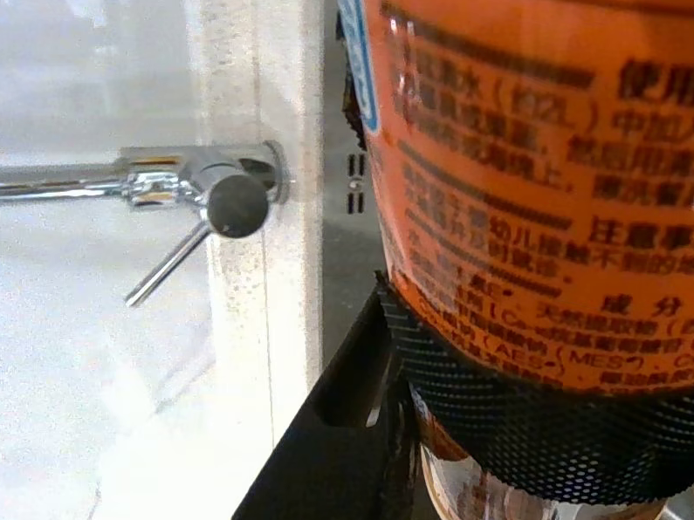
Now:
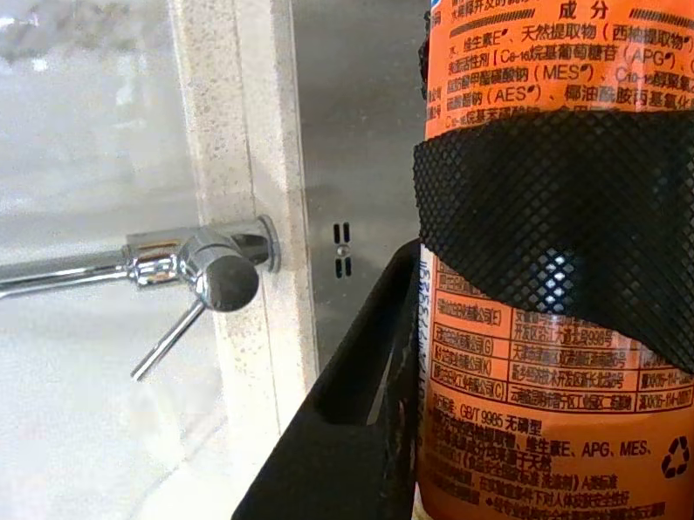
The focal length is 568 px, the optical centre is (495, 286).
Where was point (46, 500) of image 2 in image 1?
[15, 438]
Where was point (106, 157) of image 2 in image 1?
[96, 59]
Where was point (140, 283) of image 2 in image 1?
[134, 202]
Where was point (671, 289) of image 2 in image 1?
moved
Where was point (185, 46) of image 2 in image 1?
out of view
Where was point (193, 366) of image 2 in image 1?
[181, 302]
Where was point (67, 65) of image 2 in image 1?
out of view
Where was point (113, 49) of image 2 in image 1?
out of view
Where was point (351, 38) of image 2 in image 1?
out of view
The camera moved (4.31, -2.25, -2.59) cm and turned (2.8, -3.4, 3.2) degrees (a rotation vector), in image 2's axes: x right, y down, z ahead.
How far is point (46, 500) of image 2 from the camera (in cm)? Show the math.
Same point in image 1: (15, 438)
Lens distortion: too large to triangulate
Depth by eye ≈ 50.6 cm
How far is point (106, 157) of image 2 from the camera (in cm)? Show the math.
Same point in image 1: (96, 59)
Lens distortion: small
With the camera's turn undone = (96, 59) rotated by (-2.8, 3.4, -3.2) degrees = (140, 119)
Parallax in y = 119 - 157 = -38 px
Pixels from centre = 119 - 286 = -167 px
Depth = (focal length × move down - pixels from centre × move ahead) / parallax = (568 × (-2.25) - (-167) × (-2.59)) / (-38) = (-1278 - 432.53) / (-38) = -1710.53 / (-38) = 45.0 cm
